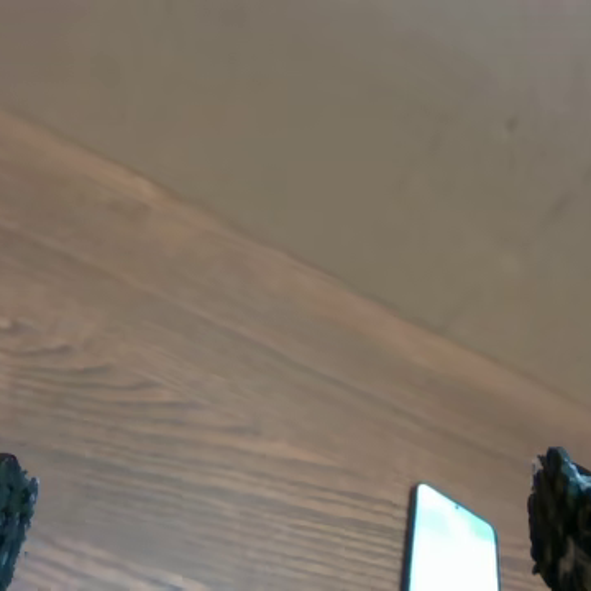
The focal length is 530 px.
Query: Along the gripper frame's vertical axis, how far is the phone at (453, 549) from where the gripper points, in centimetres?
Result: It's 26.9 centimetres down in the gripper's frame.
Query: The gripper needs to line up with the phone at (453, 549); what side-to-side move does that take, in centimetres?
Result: 12.2 centimetres to the right or so.
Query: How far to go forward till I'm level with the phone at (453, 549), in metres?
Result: Around 0.201 metres to go.
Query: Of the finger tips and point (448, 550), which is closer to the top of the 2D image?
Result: The finger tips are nearer the top of the 2D image than point (448, 550).
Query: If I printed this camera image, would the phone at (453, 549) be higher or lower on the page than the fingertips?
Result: In the camera image, the phone at (453, 549) appears lower than the fingertips.
